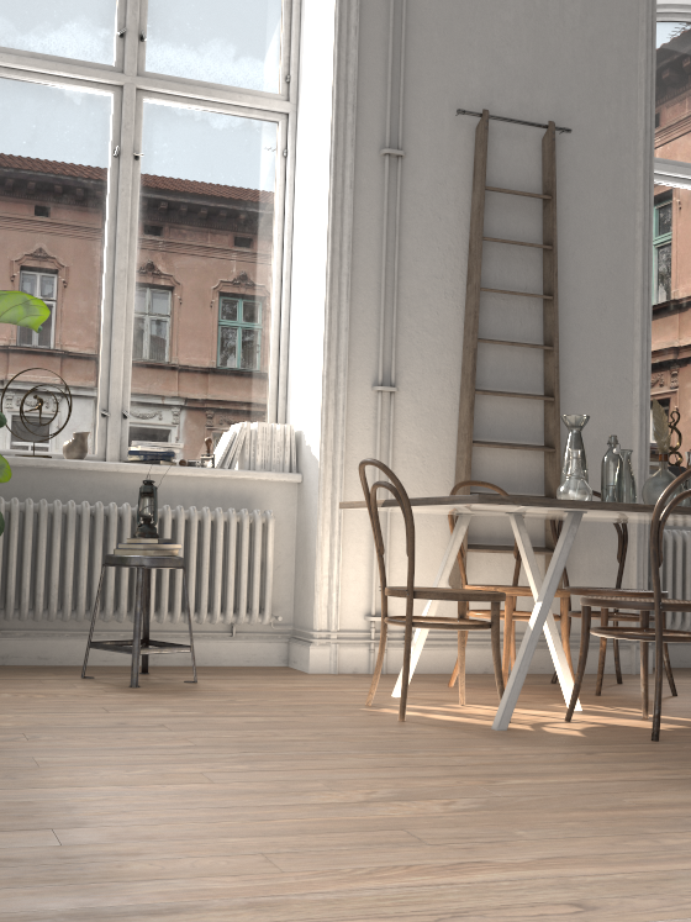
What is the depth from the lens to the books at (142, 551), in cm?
467.6
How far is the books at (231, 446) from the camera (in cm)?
540.5
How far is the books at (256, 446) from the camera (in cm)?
543.3
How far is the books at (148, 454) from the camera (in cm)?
526.8
